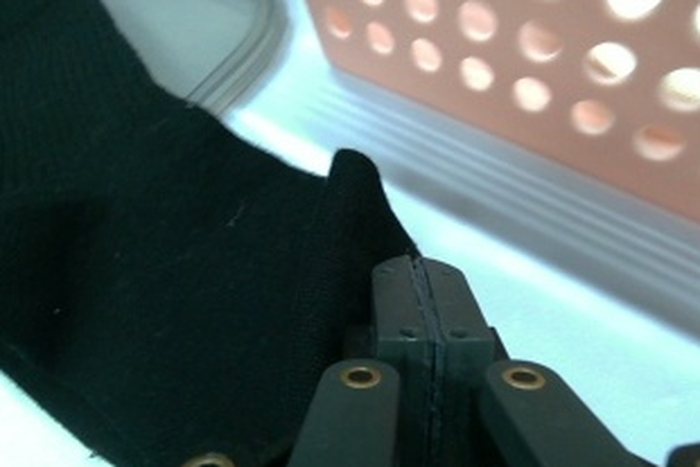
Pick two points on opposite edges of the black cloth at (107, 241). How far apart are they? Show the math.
Physical size ≈ 8.4 cm
Endpoints: (18, 380), (193, 108)
Size in the image = √((193 - 18)² + (380 - 108)²) = 323 px
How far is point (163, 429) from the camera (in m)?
0.09
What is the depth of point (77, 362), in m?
0.10
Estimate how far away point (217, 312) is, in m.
0.10
